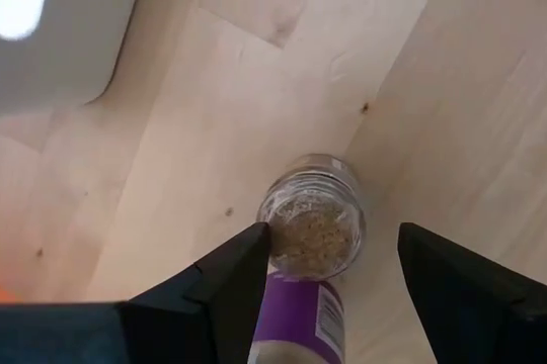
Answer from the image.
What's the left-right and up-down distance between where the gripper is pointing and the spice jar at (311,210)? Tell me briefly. The offset is 0.7 cm left and 1.0 cm up.
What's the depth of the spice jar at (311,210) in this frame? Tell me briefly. Estimated at 10.9 cm.
